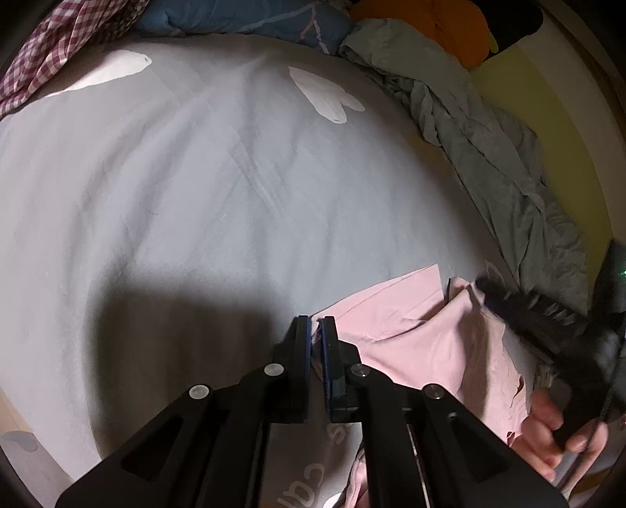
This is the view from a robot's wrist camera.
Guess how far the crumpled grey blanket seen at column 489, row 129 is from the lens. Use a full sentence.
The distance between the lens and the crumpled grey blanket seen at column 489, row 129 is 40.5cm.
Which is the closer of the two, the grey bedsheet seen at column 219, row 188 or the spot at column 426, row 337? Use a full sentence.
Between the spot at column 426, row 337 and the grey bedsheet seen at column 219, row 188, the nearer to the camera turns out to be the grey bedsheet seen at column 219, row 188.
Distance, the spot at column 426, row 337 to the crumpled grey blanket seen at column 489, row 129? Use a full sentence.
Taking depth into account, the spot at column 426, row 337 and the crumpled grey blanket seen at column 489, row 129 are 57.6cm apart.
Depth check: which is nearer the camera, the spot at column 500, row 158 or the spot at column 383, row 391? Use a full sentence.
Between the spot at column 383, row 391 and the spot at column 500, row 158, the nearer to the camera turns out to be the spot at column 383, row 391.
